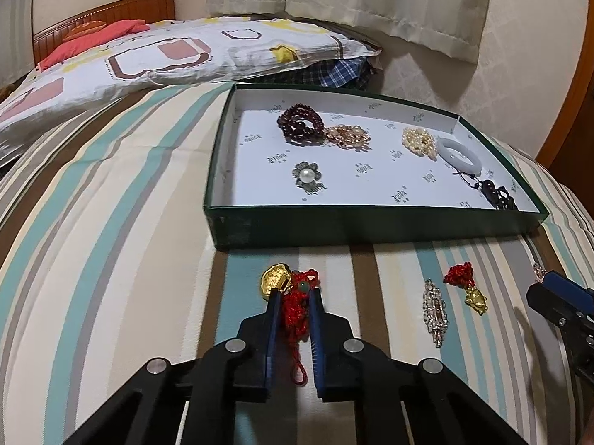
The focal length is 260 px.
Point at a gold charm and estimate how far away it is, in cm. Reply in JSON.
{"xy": [278, 276], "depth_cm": 13.2}
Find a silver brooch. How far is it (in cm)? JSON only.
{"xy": [435, 313], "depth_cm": 12.9}
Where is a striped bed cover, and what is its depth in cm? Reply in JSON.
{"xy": [93, 268], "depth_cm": 12.6}
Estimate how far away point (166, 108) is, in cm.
27.6
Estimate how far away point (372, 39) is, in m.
0.760
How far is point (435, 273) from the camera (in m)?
0.153
